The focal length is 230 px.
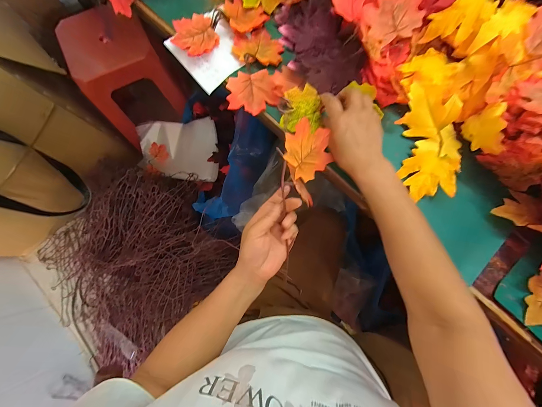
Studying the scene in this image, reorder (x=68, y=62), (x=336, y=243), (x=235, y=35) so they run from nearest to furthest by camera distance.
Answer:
(x=235, y=35) < (x=336, y=243) < (x=68, y=62)

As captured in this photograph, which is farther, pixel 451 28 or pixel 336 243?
pixel 336 243

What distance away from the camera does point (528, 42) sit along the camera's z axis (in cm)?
33.2

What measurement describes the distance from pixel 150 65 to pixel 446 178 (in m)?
0.940

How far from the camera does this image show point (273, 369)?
10.56 inches

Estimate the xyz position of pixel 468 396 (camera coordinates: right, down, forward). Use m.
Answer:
(0.181, 0.177, 0.211)

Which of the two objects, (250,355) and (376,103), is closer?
(250,355)

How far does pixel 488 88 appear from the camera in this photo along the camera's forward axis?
0.331 meters

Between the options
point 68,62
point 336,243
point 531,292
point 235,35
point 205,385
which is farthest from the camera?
point 68,62

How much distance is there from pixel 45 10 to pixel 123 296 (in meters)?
1.203

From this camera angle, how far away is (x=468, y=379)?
0.219 metres

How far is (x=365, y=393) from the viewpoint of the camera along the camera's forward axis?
26.3cm

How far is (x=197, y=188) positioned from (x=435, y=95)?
79.5cm

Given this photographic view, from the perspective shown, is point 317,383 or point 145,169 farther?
point 145,169

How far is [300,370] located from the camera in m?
0.278

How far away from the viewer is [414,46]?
38.7cm

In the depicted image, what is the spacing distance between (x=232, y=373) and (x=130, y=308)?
88.7 cm

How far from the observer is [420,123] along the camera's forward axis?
373 mm

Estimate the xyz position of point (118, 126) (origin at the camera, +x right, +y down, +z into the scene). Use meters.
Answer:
(-0.614, -0.311, 0.928)

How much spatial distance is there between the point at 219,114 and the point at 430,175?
2.502 feet

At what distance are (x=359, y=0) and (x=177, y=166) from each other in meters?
0.861

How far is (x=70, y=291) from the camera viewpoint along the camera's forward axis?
3.413ft

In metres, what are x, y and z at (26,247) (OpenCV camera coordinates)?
(-1.109, 0.201, 1.041)
